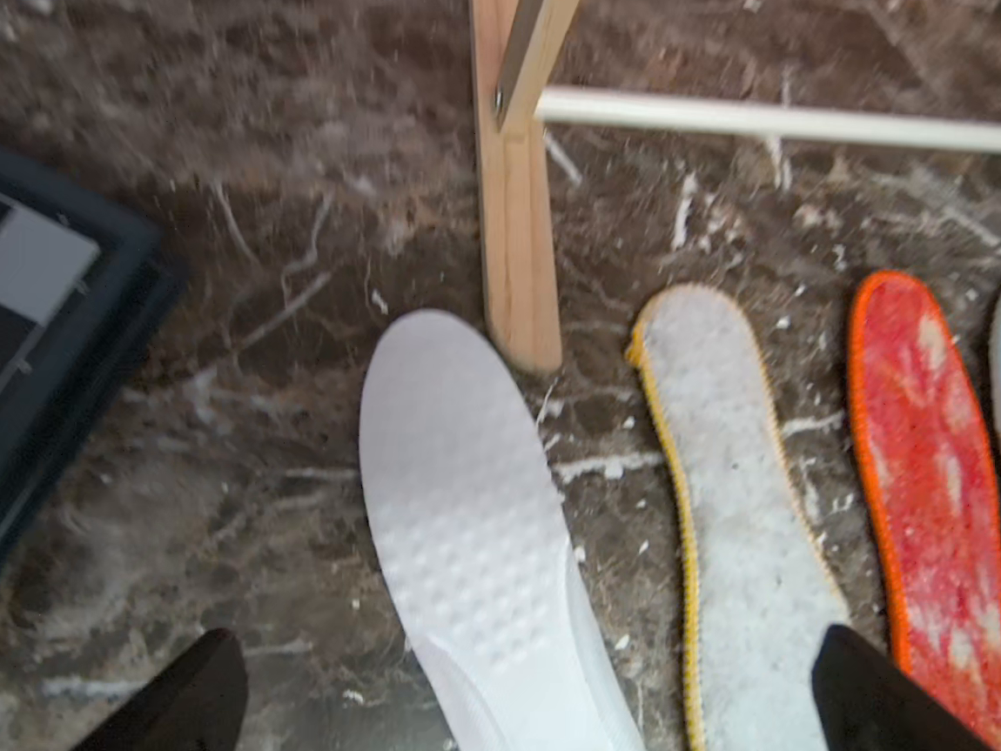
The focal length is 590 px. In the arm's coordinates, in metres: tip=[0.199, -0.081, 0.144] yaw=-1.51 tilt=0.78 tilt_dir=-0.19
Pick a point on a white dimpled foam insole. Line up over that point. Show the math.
White dimpled foam insole: at (459, 488)
Where the gripper would land: (439, 571)
Gap right in the image ~ 0.007 m
Gap up in the image ~ 0.029 m
Image right, in the arm's axes = (cos(yaw), sin(yaw)) = (cos(-1.51), sin(-1.51)) = (0.061, -0.998)
Image up, in the arm's axes = (-sin(yaw), cos(yaw)) = (0.998, 0.061)
Move = gap right * image right + gap up * image up = 0.007 * (0.061, -0.998) + 0.029 * (0.998, 0.061) = (0.029, -0.005) m
Target = tip + move = (0.199, -0.081) + (0.029, -0.005) = (0.228, -0.086) m
Length of the move = sqrt(0.029**2 + (-0.005)**2) = 0.029 m
Lined up before moving (within 0.02 m)? 0.029 >= 0.02, so no
